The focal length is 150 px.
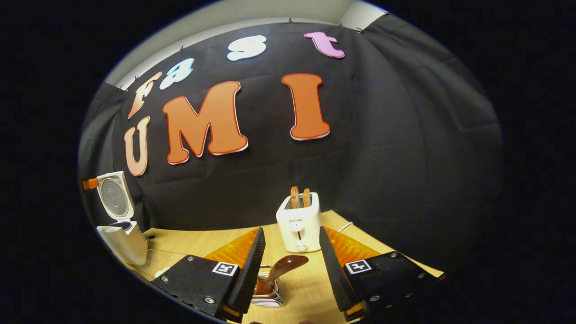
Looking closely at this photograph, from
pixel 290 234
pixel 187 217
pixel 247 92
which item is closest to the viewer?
pixel 290 234

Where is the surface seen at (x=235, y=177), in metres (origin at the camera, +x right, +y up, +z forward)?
(-0.195, -0.047, 0.492)

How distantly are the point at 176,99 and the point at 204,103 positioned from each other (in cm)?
16.0

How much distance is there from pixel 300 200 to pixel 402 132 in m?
0.505

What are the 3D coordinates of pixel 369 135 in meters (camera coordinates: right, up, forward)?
(0.333, 0.141, 0.523)

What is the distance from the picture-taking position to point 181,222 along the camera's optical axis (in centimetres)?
50.1

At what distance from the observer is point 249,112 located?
45.7 centimetres

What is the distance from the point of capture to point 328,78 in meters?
0.494

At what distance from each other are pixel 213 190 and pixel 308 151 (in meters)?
0.397

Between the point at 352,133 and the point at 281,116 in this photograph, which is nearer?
the point at 281,116

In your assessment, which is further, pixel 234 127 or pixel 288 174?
pixel 288 174

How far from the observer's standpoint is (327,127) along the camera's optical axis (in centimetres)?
51.9

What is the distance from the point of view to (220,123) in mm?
438

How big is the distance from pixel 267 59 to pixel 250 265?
0.690 m

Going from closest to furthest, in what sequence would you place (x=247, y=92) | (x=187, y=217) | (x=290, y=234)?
1. (x=290, y=234)
2. (x=247, y=92)
3. (x=187, y=217)

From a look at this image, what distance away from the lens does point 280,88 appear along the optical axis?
1.524ft

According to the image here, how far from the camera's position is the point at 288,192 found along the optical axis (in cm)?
54.7

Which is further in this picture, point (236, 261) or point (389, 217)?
point (389, 217)

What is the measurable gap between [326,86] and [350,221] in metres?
0.688

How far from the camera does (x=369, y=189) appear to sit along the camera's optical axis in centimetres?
53.5

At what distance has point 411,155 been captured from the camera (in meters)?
0.413

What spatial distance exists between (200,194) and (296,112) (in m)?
0.515

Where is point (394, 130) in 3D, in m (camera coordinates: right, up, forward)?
(0.423, 0.159, 0.455)
